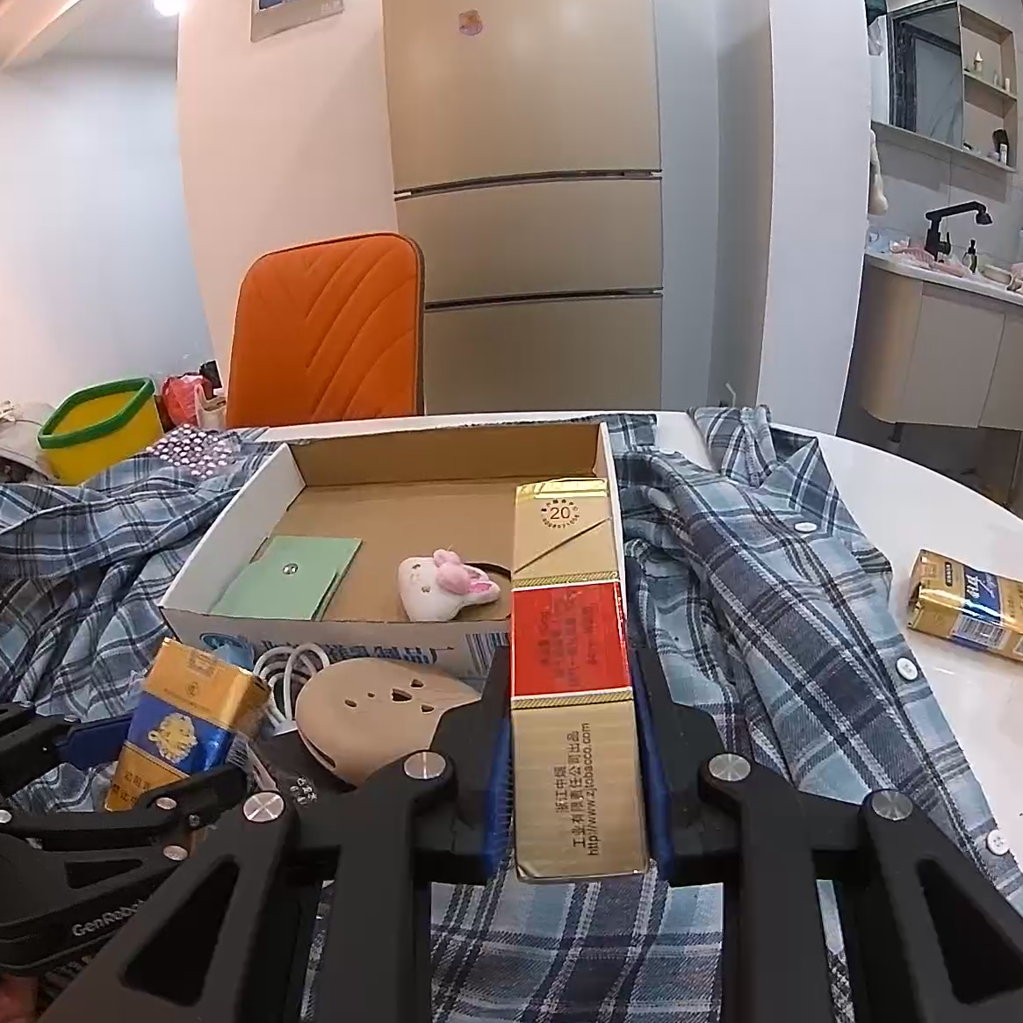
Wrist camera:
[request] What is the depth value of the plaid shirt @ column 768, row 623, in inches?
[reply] Measured from the camera, the plaid shirt @ column 768, row 623 is 9 inches away.
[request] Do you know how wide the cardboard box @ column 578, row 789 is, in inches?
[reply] The width across the cardboard box @ column 578, row 789 works out to 1 inch.
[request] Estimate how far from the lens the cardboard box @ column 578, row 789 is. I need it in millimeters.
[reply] The range from the camera to the cardboard box @ column 578, row 789 is 86 millimeters.
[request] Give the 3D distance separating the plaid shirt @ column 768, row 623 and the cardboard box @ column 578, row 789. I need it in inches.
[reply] The real-world distance between the plaid shirt @ column 768, row 623 and the cardboard box @ column 578, row 789 is approximately 6 inches.
